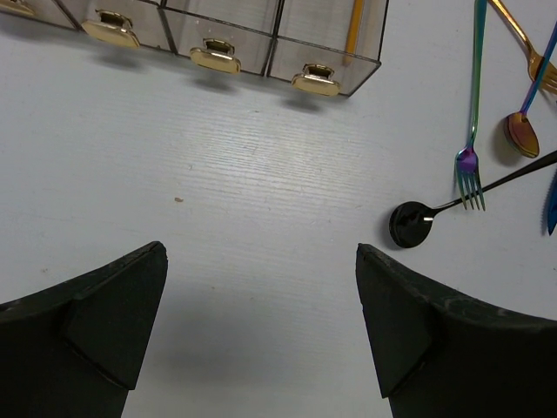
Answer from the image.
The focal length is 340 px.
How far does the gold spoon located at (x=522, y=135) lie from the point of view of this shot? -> I'd say 31.3 cm.
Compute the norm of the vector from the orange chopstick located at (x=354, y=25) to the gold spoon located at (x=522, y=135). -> Roughly 18.6 cm.
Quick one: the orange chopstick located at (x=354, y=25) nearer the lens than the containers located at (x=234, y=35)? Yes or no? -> No.
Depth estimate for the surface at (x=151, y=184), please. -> The surface at (x=151, y=184) sits about 28.6 cm away.
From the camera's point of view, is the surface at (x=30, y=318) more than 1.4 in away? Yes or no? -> Yes.
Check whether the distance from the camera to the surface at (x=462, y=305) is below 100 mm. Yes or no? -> Yes.
